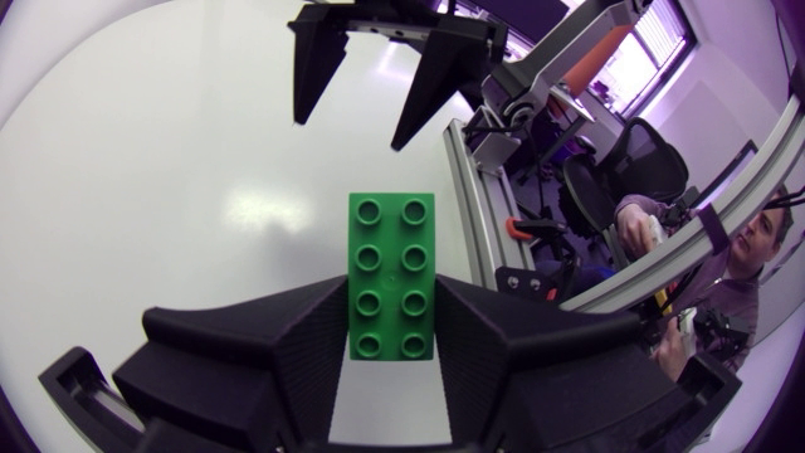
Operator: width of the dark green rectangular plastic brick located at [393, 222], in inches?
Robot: That'd be about 1.2 in.
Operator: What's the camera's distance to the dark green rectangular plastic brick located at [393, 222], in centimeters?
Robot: Its depth is about 10.5 cm.
